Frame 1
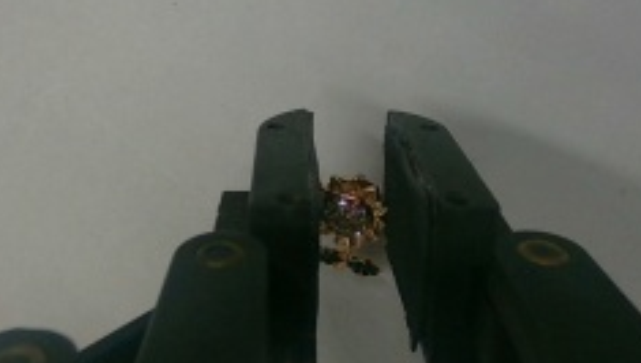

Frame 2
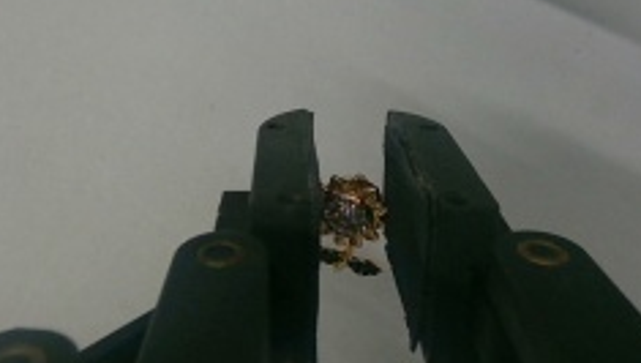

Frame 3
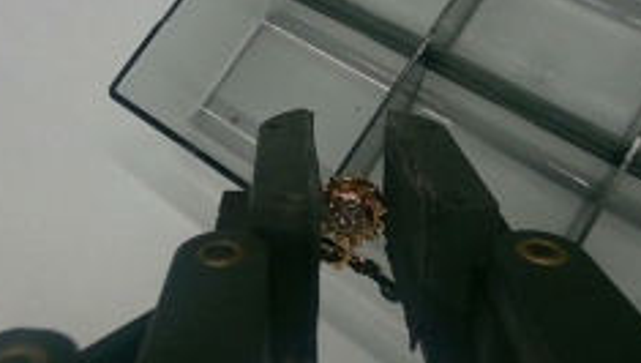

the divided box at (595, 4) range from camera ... 177 millimeters
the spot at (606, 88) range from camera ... 171 millimeters
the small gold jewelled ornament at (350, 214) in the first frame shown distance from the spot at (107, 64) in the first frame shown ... 77 millimeters
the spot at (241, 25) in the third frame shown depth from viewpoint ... 190 millimeters
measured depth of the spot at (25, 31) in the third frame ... 222 millimeters
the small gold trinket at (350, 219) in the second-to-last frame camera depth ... 95 millimeters
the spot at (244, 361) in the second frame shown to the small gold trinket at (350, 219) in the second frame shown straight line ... 42 millimeters
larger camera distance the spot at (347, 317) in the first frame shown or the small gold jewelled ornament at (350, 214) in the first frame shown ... the spot at (347, 317) in the first frame shown
